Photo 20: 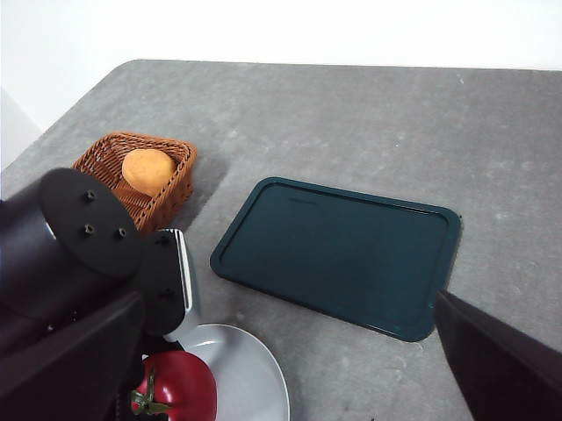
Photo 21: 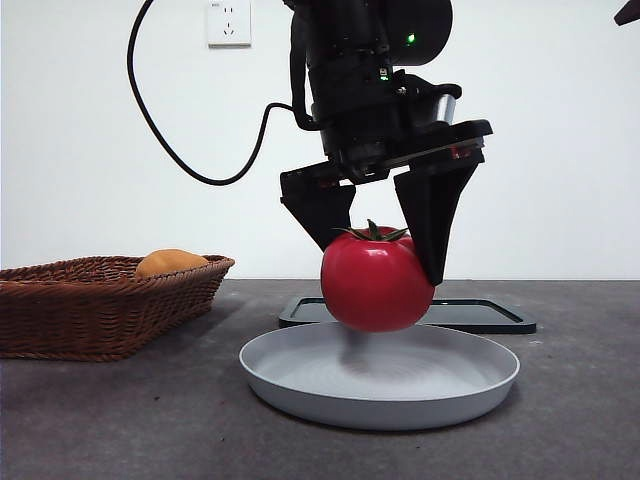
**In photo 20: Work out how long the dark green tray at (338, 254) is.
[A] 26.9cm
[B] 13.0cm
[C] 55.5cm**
A

